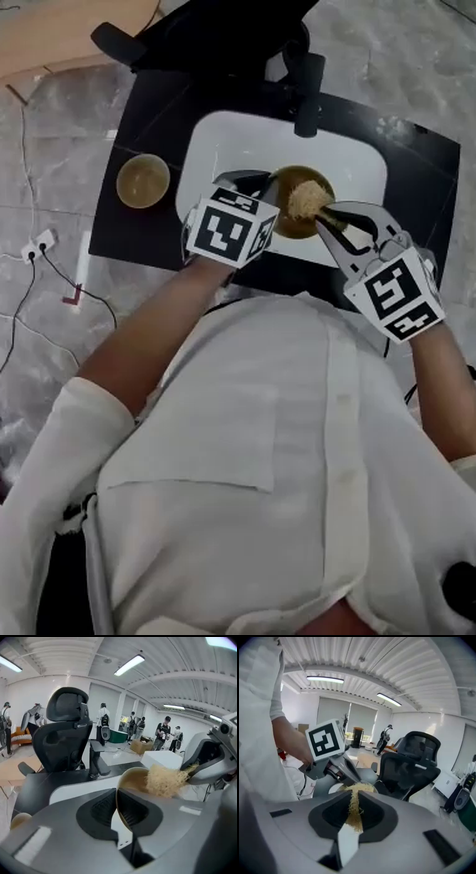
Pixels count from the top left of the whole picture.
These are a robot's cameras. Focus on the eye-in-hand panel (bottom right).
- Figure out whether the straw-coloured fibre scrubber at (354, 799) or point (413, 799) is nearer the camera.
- the straw-coloured fibre scrubber at (354, 799)
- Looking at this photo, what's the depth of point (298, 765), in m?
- 1.537 m
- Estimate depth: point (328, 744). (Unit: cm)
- 12.0 cm
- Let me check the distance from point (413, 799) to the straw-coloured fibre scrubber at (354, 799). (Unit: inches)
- 78.7 in
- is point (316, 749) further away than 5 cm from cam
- yes
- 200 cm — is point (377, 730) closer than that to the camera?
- no
